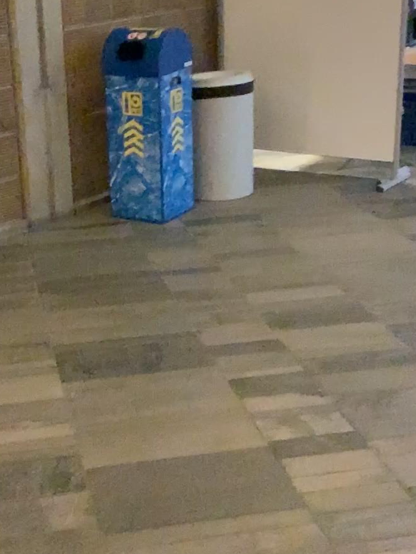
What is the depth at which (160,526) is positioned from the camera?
2795 millimetres

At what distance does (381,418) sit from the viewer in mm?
3382

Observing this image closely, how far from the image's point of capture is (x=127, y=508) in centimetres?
288

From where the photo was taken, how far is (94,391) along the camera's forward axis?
3597 millimetres

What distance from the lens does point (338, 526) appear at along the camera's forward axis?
9.16ft

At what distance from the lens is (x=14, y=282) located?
4.64 m

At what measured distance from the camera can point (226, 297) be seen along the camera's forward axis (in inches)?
176

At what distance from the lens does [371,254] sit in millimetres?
4959

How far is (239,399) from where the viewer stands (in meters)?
3.53
